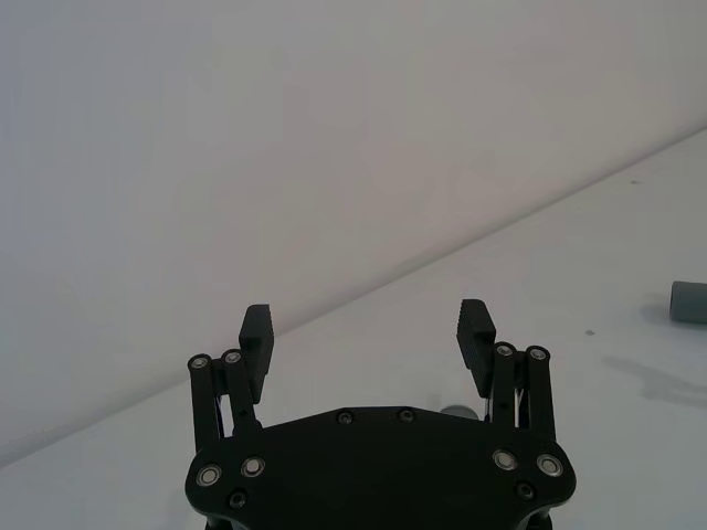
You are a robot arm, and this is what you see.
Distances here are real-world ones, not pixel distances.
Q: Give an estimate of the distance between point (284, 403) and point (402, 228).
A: 8.1 inches.
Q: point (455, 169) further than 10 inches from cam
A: Yes.
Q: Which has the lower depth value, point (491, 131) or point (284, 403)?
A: Point (284, 403).
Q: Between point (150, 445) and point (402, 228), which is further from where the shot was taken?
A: Point (402, 228).
